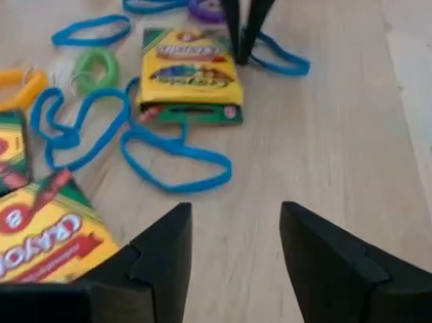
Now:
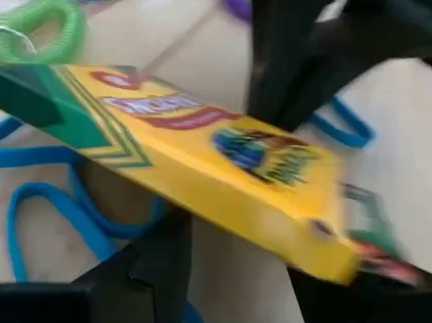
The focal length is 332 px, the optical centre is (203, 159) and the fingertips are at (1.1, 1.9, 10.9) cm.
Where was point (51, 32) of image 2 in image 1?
[99, 69]
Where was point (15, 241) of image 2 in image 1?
[130, 159]
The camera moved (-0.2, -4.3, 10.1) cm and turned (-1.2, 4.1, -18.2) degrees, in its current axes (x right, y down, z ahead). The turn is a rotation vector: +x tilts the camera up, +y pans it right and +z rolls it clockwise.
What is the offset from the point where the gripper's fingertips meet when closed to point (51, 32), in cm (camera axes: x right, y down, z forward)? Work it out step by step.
Same point in image 1: (99, 69)
Lens distortion: small
Without the rotation = (99, 69) rotated by (1.2, -4.1, 18.2) degrees = (108, 27)
Disparity in x = 108 - 51 = 57 px
Pixels from centre = 108 - 203 = -95 px
Depth = (focal length * move right - pixels from centre * move ahead) / disparity = (332 * (-0.2) - (-95) * 10.1) / 57 = (-66.4 - (-959.5)) / 57 = 893.1 / 57 = 15.7 cm
Right of the camera = (x - centre x) * depth / focal length = (51 - 203) * 15.7 / 332 = -7.2 cm
Down from the camera = (y - centre y) * depth / focal length = (32 - 159) * 15.7 / 332 = -6.0 cm
From the fingertips = (right, down, depth) - fingertips = (-7.2, -6.0, 15.7) - (1.1, 1.9, 10.9) = (-8.3, -7.9, 4.8) cm
Between the fingers? no
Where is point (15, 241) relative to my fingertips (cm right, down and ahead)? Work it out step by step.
Same point in image 1: (130, 159)
Lens distortion: small
Without the rotation = (130, 159) rotated by (1.2, -4.1, 18.2) degrees = (110, 125)
Disparity in y = 125 - 241 = -116 px
Pixels from centre = 125 - 159 = -34 px
Depth = (focal length * move down - pixels from centre * move ahead) / disparity = (332 * (-4.3) - (-34) * 10.1) / (-116) = (-1427.6 - (-343.4)) / (-116) = -1084.2 / (-116) = 9.3 cm
Right of the camera = (x - centre x) * depth / focal length = (15 - 203) * 9.3 / 332 = -5.3 cm
Down from the camera = (y - centre y) * depth / focal length = (241 - 159) * 9.3 / 332 = 2.3 cm
From the fingertips = (right, down, depth) - fingertips = (-5.3, 2.3, 9.3) - (1.1, 1.9, 10.9) = (-6.4, 0.4, -1.6) cm
Between the fingers? no
